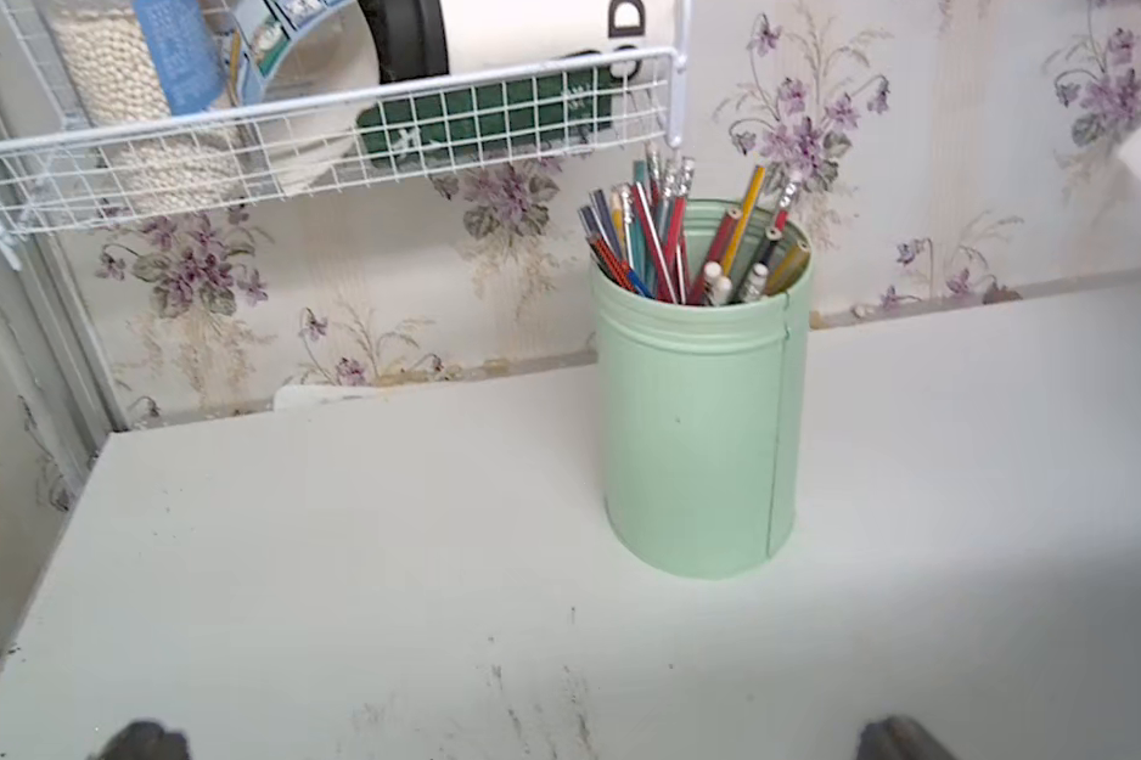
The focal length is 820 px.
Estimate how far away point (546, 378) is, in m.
0.58
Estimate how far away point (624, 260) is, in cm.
38.5
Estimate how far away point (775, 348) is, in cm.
35.8
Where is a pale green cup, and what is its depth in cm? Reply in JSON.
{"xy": [700, 372], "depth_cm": 36.0}
